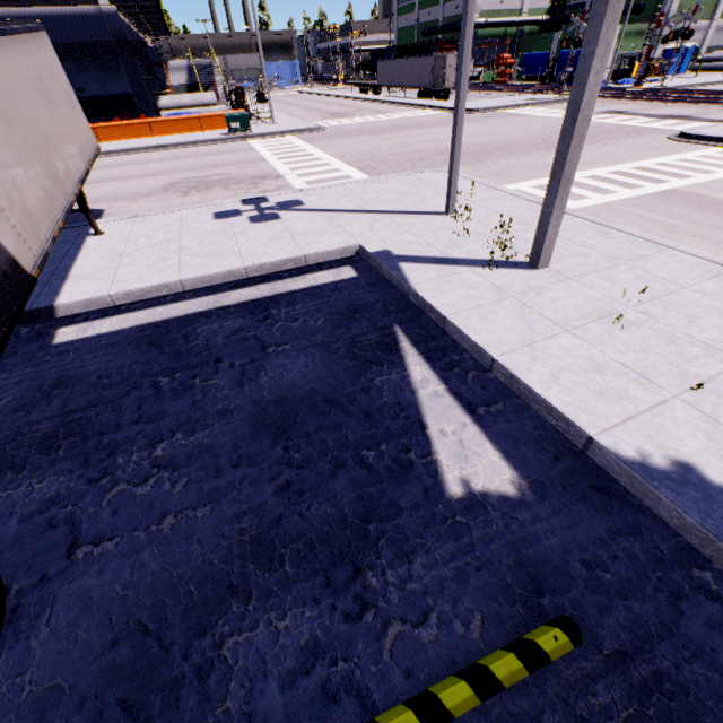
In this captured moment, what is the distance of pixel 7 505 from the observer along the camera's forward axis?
168 inches

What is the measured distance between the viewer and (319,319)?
6.79m

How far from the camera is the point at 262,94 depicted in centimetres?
4794

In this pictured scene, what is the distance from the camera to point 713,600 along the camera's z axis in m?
3.36

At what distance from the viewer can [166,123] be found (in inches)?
979

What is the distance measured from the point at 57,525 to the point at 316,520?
9.62ft

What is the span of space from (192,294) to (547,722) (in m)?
8.09

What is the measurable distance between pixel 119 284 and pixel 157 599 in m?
5.88

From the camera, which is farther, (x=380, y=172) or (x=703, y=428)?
(x=380, y=172)

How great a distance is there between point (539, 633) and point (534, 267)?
5.51 metres

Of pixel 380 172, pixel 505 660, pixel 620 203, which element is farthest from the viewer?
pixel 380 172

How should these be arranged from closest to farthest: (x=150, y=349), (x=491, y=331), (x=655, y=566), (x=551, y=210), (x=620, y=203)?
(x=655, y=566)
(x=491, y=331)
(x=551, y=210)
(x=150, y=349)
(x=620, y=203)

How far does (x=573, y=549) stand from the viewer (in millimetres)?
3719

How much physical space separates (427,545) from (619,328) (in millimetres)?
3938

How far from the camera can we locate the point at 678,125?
60.4 ft

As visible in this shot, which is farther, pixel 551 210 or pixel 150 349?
pixel 150 349

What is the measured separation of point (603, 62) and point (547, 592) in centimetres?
639

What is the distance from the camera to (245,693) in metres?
2.99

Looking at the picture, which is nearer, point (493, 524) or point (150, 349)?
point (493, 524)

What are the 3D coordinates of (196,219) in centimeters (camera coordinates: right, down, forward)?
(-456, -390, 995)

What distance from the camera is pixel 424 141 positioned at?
19031mm

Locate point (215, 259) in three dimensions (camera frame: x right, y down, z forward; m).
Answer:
(-3.13, -2.19, 7.73)

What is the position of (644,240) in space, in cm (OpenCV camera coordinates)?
(566, -243, 723)
